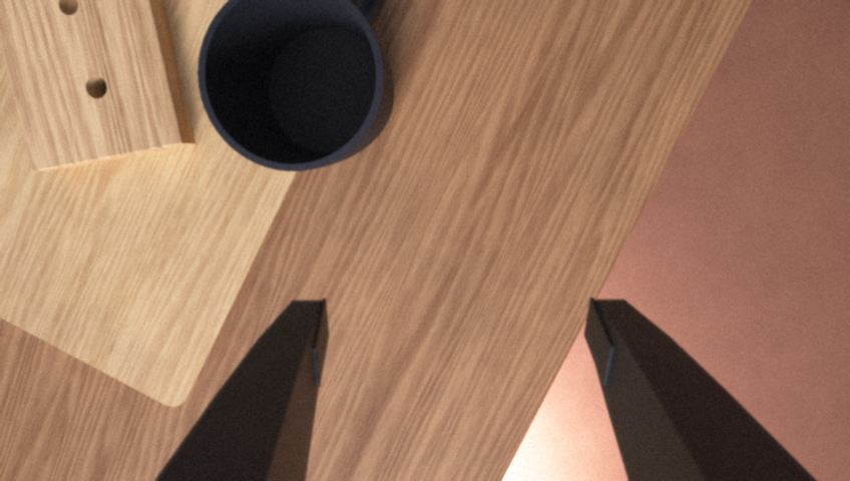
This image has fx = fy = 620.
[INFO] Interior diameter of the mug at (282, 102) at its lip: 65 millimetres
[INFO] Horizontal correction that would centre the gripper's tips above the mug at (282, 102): 92 millimetres
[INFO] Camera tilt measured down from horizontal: 81 degrees
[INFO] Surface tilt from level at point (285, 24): 85 degrees
